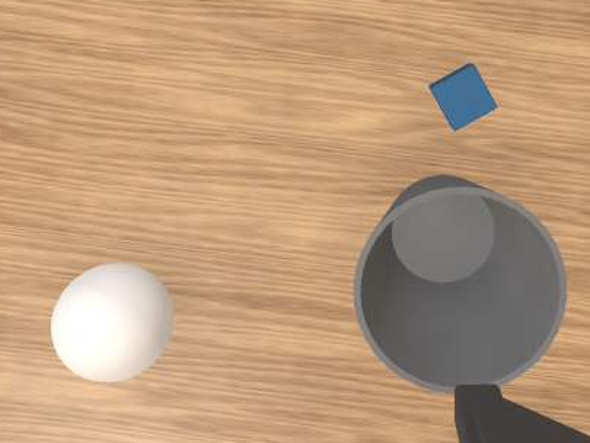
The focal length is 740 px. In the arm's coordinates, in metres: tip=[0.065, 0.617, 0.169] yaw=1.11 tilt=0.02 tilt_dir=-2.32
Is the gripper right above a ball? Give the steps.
Ball: pixel (112, 322)
Spot straight below the gripper: (313, 176)
Gap right in the image: about -0.091 m
Gap up in the image: about -0.060 m
Image right, in the arm's axes = (cos(yaw), sin(yaw)) = (cos(1.11), sin(1.11)) = (0.445, 0.896)
Image up, in the arm's axes = (-sin(yaw), cos(yaw)) = (-0.896, 0.445)
Move = gap right * image right + gap up * image up = -0.091 * (0.445, 0.896) + (-0.060) * (-0.896, 0.445) = (0.013, -0.108) m
Goal = tip + move = (0.065, 0.617) + (0.013, -0.108) = (0.078, 0.509) m
Distance to move = sqrt(0.013^2 + (-0.108)^2) = 0.109 m
Lined up (within 0.02 m)? 0.109 >= 0.02, so no
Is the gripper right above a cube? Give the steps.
Cube: pixel (462, 96)
Spot straight below the gripper: (313, 176)
Gap right in the image: about 0.079 m
Gap up in the image: about 0.046 m
Image right, in the arm's axes = (cos(yaw), sin(yaw)) = (cos(1.11), sin(1.11)) = (0.445, 0.896)
Image up, in the arm's axes = (-sin(yaw), cos(yaw)) = (-0.896, 0.445)
Move = gap right * image right + gap up * image up = 0.079 * (0.445, 0.896) + 0.046 * (-0.896, 0.445) = (-0.006, 0.091) m
Goal = tip + move = (0.065, 0.617) + (-0.006, 0.091) = (0.059, 0.708) m
Distance to move = sqrt((-0.006)^2 + 0.091^2) = 0.091 m
Lined up (within 0.02 m)? 0.091 >= 0.02, so no
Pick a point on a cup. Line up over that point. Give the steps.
Cup: pixel (459, 286)
Spot straight below the gripper: (313, 176)
Gap right in the image: about 0.079 m
Gap up in the image: about -0.058 m
Image right, in the arm's axes = (cos(yaw), sin(yaw)) = (cos(1.11), sin(1.11)) = (0.445, 0.896)
Image up, in the arm's axes = (-sin(yaw), cos(yaw)) = (-0.896, 0.445)
Move = gap right * image right + gap up * image up = 0.079 * (0.445, 0.896) + (-0.058) * (-0.896, 0.445) = (0.087, 0.045) m
Goal = tip + move = (0.065, 0.617) + (0.087, 0.045) = (0.152, 0.662) m
Distance to move = sqrt(0.087^2 + 0.045^2) = 0.098 m
Lined up to begin with (within 0.02 m)? 0.098 >= 0.02, so no
